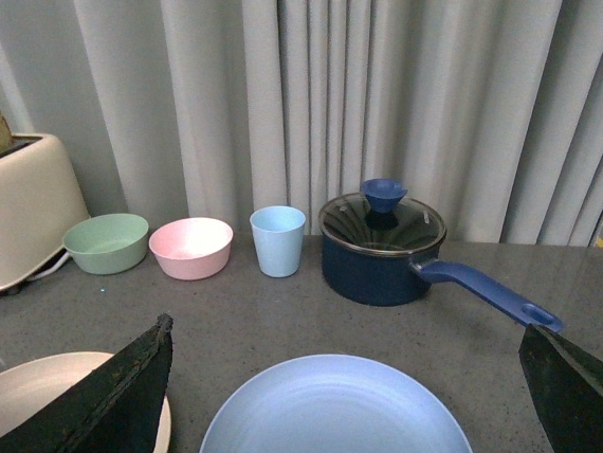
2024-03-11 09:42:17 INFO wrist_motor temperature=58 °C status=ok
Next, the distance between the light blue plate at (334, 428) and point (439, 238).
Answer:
Around 26.1 cm
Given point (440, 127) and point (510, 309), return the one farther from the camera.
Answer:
Point (440, 127)
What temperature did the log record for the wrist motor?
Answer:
58 °C
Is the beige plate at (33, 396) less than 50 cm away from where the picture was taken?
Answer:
Yes
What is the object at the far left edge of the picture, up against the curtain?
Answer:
It looks like a cream-coloured toaster, partly cut off by the edge of the photo.
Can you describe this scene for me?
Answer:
Various pieces of kitchenware are set out on a dark grey surface in front of a pale grey curtain. Some bowls, a cup and a lidded pot stand toward the back, with plates closer to the camera. Two dark gripper fingers reach in from the lower left and right sides.
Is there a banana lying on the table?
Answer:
No, there isn't.
